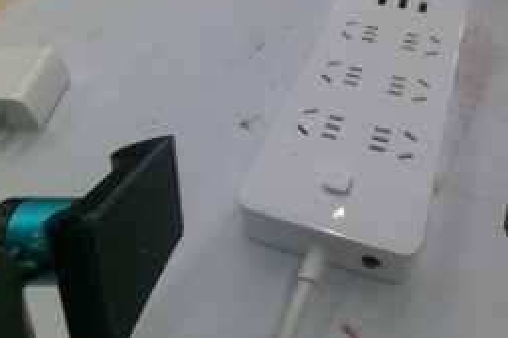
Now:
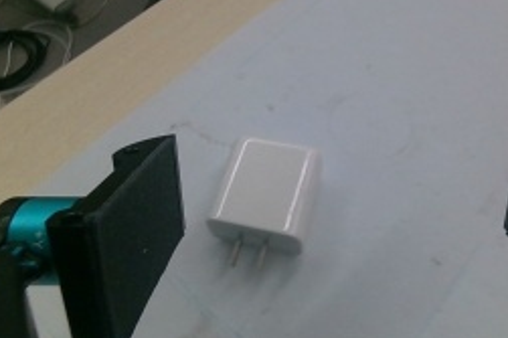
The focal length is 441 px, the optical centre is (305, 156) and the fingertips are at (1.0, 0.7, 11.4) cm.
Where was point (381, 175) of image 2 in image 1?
[123, 74]
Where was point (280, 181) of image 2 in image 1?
[16, 69]
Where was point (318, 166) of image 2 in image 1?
[60, 65]
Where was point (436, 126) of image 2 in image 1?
[176, 39]
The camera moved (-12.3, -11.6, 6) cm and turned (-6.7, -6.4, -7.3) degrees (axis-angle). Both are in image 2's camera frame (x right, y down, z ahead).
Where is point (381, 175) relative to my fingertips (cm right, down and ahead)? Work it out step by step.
Match in image 1: (123, 74)
Lens distortion: small
Corrected for the turn = (123, 74) rotated by (6.7, 6.4, 7.3) degrees = (188, 4)
Parallax in x = 188 - 381 = -193 px
Pixels from centre = 188 - 305 = -117 px
Depth = (focal length * move right - pixels from centre * move ahead) / parallax = (441 * (-12.3) - (-117) * 6) / (-193) = (-5424.3 - (-702)) / (-193) = -4722.3 / (-193) = 24.5 cm
Right of the camera = (x - centre x) * depth / focal length = (381 - 305) * 24.5 / 441 = 4.2 cm
Down from the camera = (y - centre y) * depth / focal length = (175 - 156) * 24.5 / 441 = 1.1 cm
Offset = (right, down, depth) - fingertips = (4.2, 1.1, 24.5) - (1.0, 0.7, 11.4) = (3.2, 0.4, 13.1) cm
Between the fingers? no
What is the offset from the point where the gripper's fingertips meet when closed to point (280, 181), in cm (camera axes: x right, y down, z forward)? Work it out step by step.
Match in image 1: (16, 69)
Lens distortion: small
Corrected for the turn = (16, 69) rotated by (6.7, 6.4, 7.3) degrees = (89, -11)
Parallax in y = -11 - 181 = -192 px
Pixels from centre = -11 - 156 = -167 px
Depth = (focal length * move down - pixels from centre * move ahead) / parallax = (441 * (-11.6) - (-167) * 6) / (-192) = (-5115.6 - (-1002)) / (-192) = -4113.6 / (-192) = 21.4 cm
Right of the camera = (x - centre x) * depth / focal length = (280 - 305) * 21.4 / 441 = -1.2 cm
Down from the camera = (y - centre y) * depth / focal length = (181 - 156) * 21.4 / 441 = 1.2 cm
Offset = (right, down, depth) - fingertips = (-1.2, 1.2, 21.4) - (1.0, 0.7, 11.4) = (-2.2, 0.5, 10.0) cm
Between the fingers? no
